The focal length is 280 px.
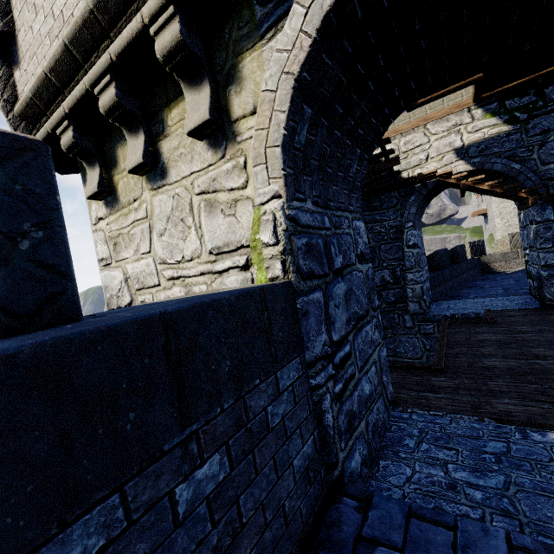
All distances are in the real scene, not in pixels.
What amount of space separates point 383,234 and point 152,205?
8.05m

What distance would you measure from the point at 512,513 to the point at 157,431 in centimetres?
290

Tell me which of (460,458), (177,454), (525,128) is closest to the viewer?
(177,454)

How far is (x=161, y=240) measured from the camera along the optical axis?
3.13 m

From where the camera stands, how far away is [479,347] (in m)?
5.57

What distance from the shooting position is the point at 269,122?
6.98 feet

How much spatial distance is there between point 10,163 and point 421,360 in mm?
10497

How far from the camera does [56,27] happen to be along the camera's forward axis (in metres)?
2.90

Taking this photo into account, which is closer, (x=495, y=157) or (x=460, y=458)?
(x=460, y=458)

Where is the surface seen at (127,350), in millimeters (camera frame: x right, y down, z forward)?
(-563, 276, 1044)

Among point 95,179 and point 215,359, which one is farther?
point 95,179

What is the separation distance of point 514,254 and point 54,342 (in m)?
21.1

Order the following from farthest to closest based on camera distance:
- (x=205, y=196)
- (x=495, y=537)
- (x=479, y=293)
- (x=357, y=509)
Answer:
1. (x=479, y=293)
2. (x=205, y=196)
3. (x=357, y=509)
4. (x=495, y=537)

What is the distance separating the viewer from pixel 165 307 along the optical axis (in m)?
1.37

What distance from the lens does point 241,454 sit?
1451mm

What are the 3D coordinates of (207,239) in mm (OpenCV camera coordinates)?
(-688, -372, 2736)

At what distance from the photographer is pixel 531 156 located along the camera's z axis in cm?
722

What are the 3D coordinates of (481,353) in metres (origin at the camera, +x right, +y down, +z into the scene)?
(3.91, 1.46, 5.29)

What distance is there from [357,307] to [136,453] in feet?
8.53

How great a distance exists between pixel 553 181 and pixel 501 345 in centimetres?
487

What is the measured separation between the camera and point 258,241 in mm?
2168

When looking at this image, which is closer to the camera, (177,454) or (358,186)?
(177,454)

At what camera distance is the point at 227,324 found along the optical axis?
1.49 metres
